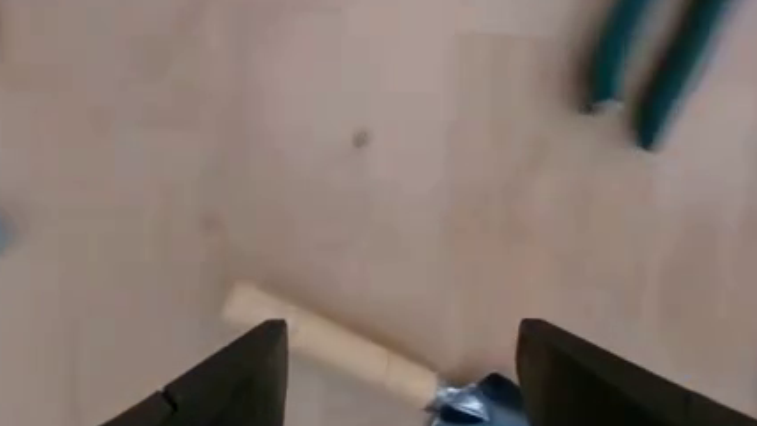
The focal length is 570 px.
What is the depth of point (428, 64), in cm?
22.2
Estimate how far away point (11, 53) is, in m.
0.195
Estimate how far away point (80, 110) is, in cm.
20.2
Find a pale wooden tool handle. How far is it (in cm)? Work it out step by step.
Location: (328, 343)
Edges: (229, 298), (436, 391)
Span in pixels = sqrt((436 - 229)**2 + (391 - 298)**2) = 227 px
Actual span ~ 9.6 cm
Depth = focal length * actual span / span in pixels = 570 * 9.6 / 227 = 24.1 cm
